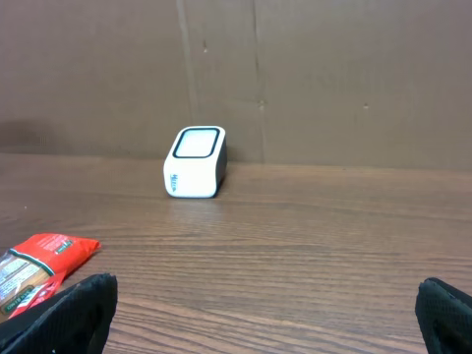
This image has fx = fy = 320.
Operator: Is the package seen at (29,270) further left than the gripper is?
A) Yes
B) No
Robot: A)
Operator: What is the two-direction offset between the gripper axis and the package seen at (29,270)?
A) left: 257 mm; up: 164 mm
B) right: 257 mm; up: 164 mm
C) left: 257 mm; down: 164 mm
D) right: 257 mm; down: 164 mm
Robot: C)
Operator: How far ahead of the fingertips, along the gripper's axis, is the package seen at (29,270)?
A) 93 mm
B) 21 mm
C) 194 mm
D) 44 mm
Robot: C)
